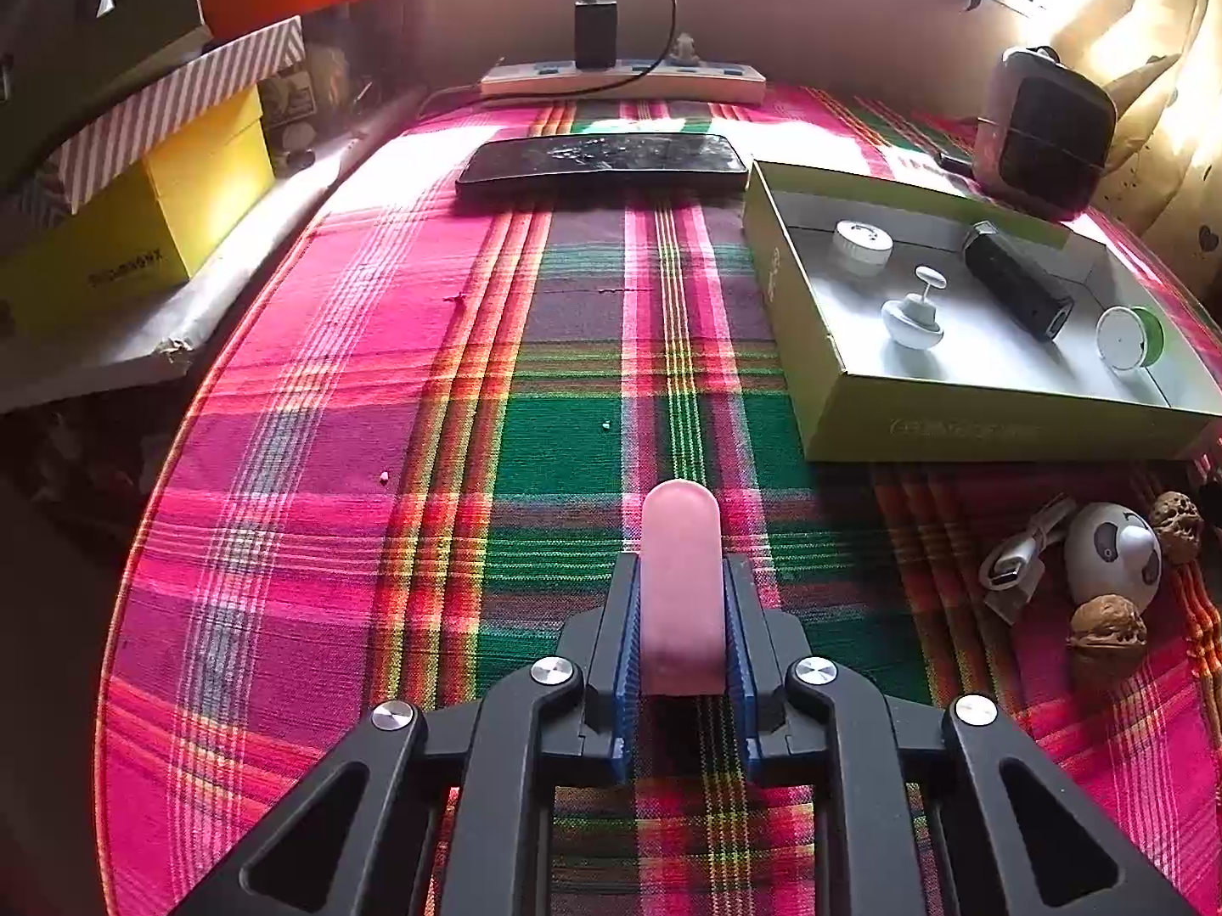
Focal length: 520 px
- What's the actual width across the pale pink rounded stick at x=679, y=531, in m?
- 0.017 m.
- Seen from the camera, which is farther off, the pale pink rounded stick at x=679, y=531 or the phone at x=603, y=164?
- The phone.
- What's the camera depth reading for the power strip at x=619, y=83, in m?
- 0.377 m.
